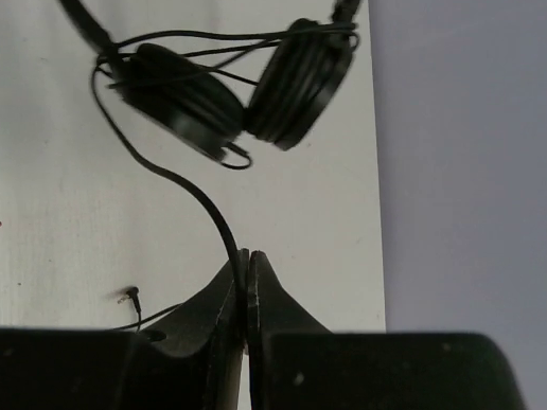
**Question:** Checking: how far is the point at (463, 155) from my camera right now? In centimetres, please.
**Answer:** 59.1 cm

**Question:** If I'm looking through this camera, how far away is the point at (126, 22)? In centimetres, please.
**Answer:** 38.7 cm

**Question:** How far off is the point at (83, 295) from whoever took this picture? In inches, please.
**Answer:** 13.7 in

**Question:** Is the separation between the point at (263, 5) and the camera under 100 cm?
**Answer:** yes

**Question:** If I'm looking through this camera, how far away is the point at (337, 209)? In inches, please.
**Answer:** 23.7 in

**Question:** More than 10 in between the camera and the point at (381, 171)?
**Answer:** yes

